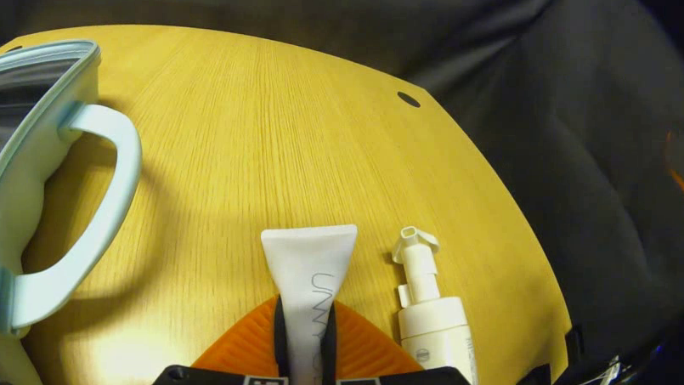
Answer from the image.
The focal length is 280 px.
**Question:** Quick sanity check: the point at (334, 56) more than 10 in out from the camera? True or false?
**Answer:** true

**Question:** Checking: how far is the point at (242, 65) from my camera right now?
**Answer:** 13 in

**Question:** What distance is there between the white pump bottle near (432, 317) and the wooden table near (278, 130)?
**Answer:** 9 in

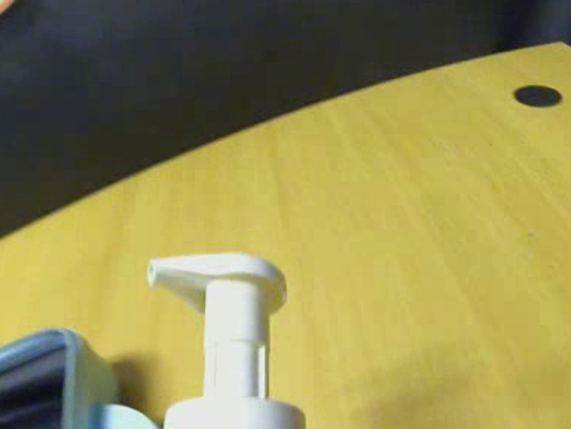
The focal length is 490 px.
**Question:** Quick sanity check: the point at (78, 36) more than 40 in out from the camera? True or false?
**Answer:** false

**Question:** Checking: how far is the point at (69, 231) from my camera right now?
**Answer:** 24 in

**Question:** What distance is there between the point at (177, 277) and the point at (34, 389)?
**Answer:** 11 in

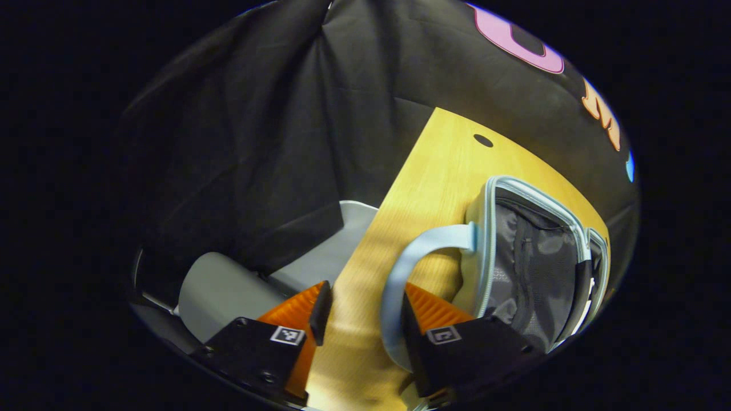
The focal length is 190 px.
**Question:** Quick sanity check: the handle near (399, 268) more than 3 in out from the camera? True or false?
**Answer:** true

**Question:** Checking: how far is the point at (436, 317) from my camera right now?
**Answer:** 3 in

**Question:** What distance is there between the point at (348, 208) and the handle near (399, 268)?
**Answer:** 32 in

